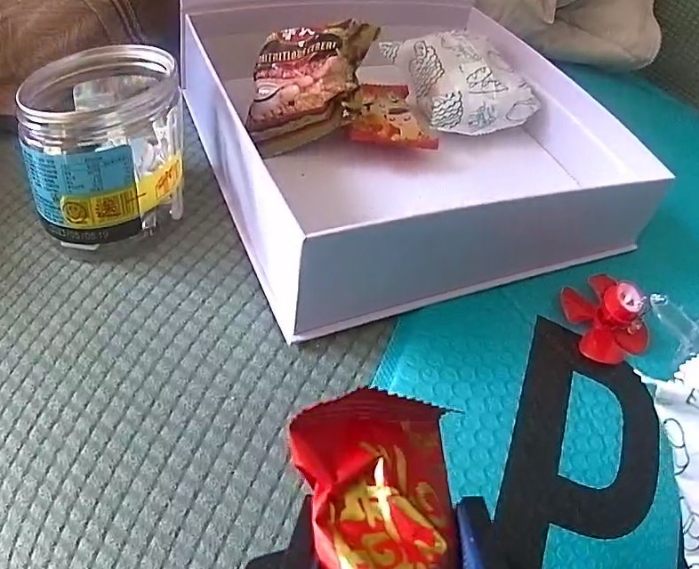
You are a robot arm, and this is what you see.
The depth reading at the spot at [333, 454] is 10.0 centimetres.
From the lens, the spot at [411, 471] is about 10.3 centimetres away.
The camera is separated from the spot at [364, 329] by 24.1 centimetres.
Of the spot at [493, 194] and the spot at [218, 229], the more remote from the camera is the spot at [493, 194].
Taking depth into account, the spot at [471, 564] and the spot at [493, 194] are 25.5 centimetres apart.
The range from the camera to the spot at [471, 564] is 8.7 centimetres.
